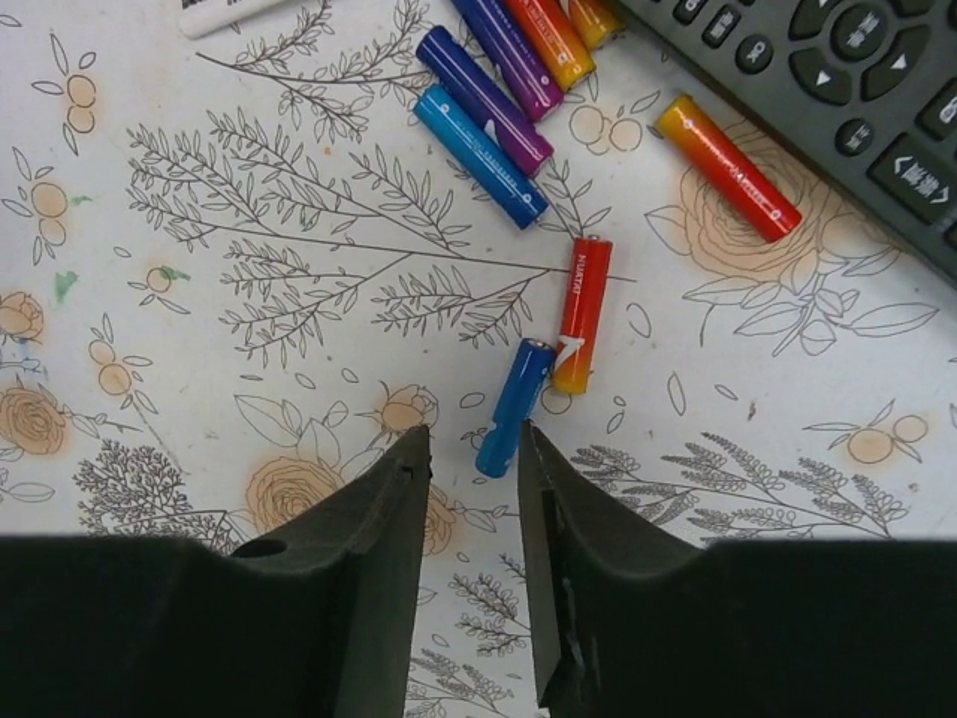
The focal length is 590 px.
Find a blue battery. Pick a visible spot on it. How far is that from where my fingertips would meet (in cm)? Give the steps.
Where the fingertips would meet: at (473, 441), depth: about 14.9 cm
Blue battery: at (513, 407), depth: about 17.0 cm
Forward = object depth - fingertip depth = 17.0 - 14.9 = 2.1 cm
Right of the fingertips: about 1.1 cm
Down from the fingertips: about -0.7 cm
Distance = sqrt(forward^2 + right^2 + down^2) = sqrt(2.1^2 + 1.1^2 + (-0.7)^2) = 2.5 cm
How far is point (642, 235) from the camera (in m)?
0.16
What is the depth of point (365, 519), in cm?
8.7
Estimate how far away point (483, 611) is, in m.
0.20
